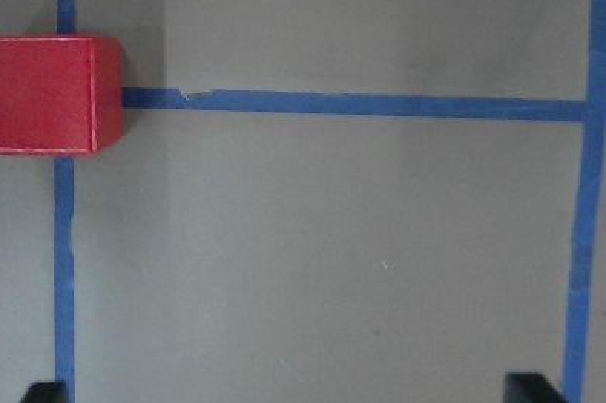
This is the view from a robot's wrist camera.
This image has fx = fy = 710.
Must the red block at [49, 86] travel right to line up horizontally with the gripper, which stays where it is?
yes

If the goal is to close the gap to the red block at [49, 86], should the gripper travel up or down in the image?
up

